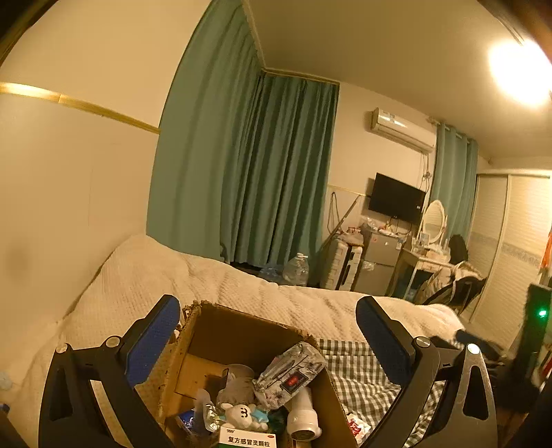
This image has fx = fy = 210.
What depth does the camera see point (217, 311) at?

Approximately 33.1 cm.

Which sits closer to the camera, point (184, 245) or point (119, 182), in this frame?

Should be point (119, 182).

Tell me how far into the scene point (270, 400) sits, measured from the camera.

The camera is 24.1 cm from point (270, 400).

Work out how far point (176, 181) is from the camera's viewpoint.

Approximately 101.0 cm.

